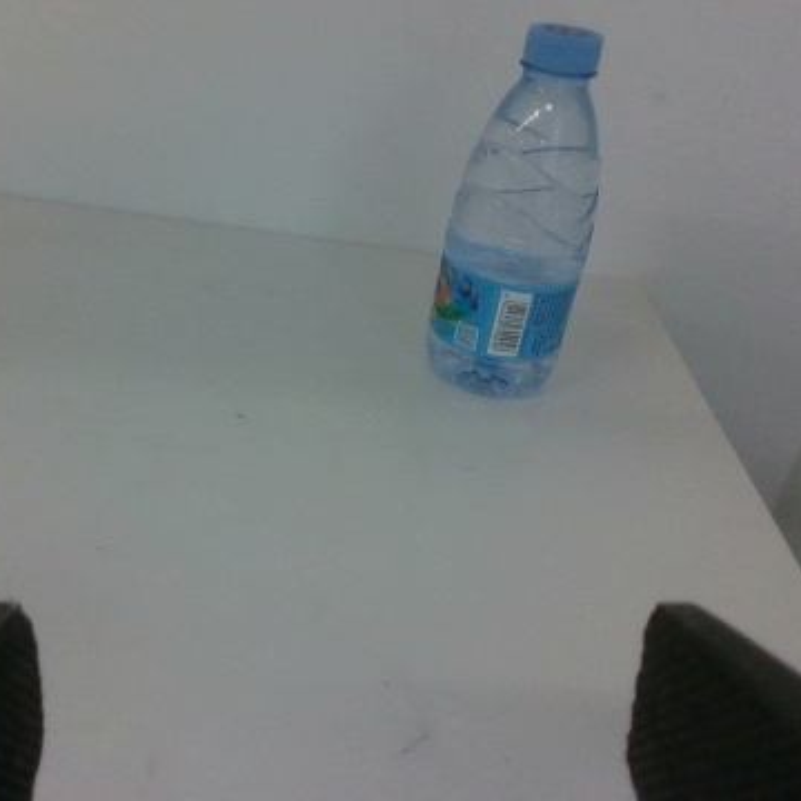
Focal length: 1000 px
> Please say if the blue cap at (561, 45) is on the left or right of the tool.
That's right.
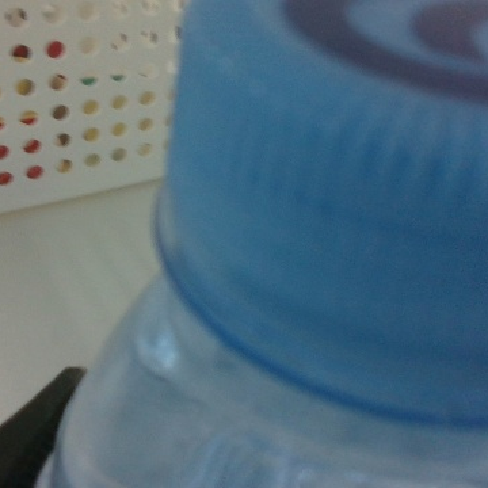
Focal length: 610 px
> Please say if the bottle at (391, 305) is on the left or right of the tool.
That's right.
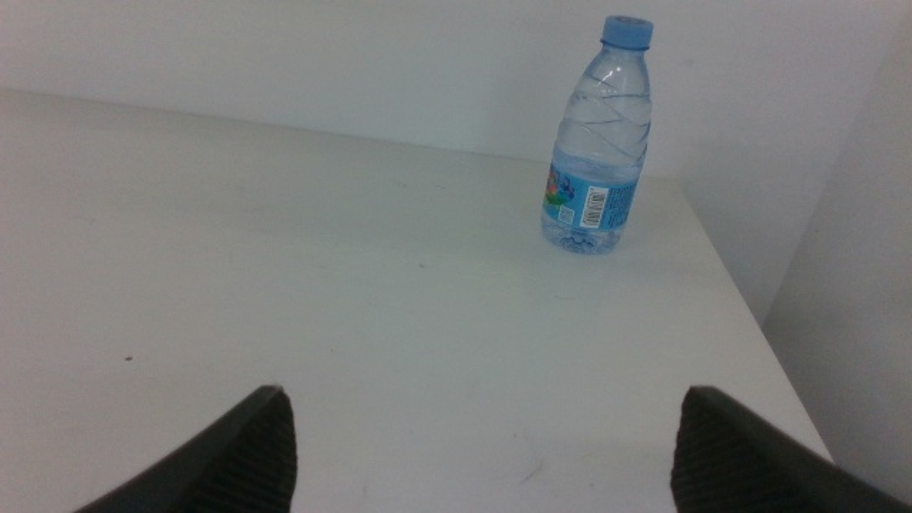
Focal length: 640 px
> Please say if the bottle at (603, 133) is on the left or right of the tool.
That's right.
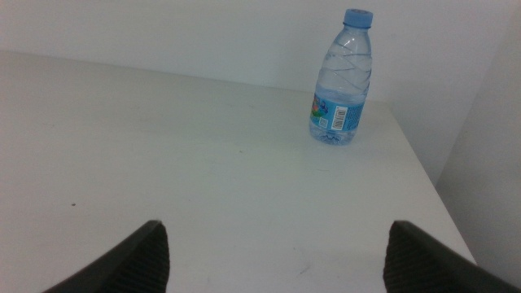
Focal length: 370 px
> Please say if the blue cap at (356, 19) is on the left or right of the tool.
That's right.
